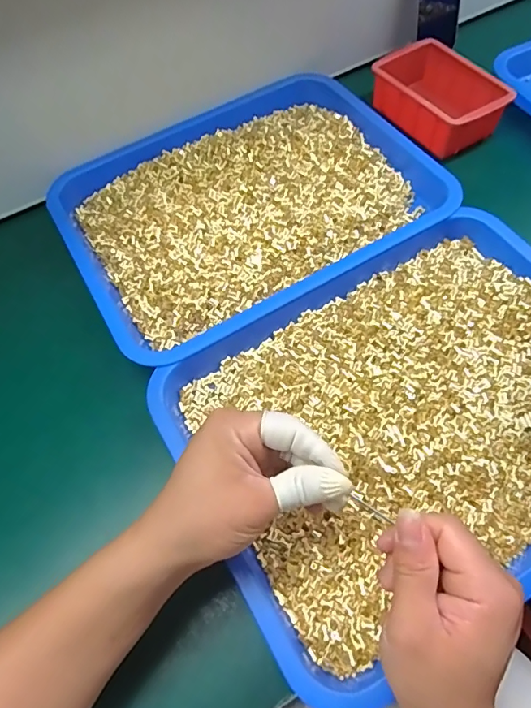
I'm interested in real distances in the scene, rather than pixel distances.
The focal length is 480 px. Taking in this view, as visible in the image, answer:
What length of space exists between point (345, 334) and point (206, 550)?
0.245 meters

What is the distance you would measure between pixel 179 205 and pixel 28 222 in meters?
0.177

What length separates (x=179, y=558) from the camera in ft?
0.886

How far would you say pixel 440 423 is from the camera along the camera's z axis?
1.307 feet

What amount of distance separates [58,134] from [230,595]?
64.7 cm

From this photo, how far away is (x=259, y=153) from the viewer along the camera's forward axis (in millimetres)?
556

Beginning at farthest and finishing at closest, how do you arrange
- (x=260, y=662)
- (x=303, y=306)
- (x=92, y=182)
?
(x=92, y=182)
(x=303, y=306)
(x=260, y=662)

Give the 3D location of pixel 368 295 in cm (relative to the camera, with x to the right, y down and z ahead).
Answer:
(9.9, -5.6, 45.9)

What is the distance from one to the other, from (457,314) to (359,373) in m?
0.110

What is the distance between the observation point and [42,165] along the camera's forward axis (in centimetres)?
68.6

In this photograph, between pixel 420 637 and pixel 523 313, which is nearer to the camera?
pixel 420 637

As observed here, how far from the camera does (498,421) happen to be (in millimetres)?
402

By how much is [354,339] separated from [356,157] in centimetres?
23.8

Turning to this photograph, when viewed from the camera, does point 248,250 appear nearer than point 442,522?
No

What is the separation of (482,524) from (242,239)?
0.342 metres

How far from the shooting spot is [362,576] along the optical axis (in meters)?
0.351

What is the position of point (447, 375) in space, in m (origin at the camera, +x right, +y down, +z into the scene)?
(0.160, 0.019, 0.419)

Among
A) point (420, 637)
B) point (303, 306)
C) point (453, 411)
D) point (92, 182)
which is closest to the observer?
point (420, 637)

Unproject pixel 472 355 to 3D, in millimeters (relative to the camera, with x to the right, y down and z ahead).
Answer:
(187, 1, 430)

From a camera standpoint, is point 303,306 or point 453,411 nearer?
point 453,411

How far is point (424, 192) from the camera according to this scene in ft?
1.733

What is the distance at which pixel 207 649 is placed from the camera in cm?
34.7

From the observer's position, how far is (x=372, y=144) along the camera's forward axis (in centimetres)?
56.0
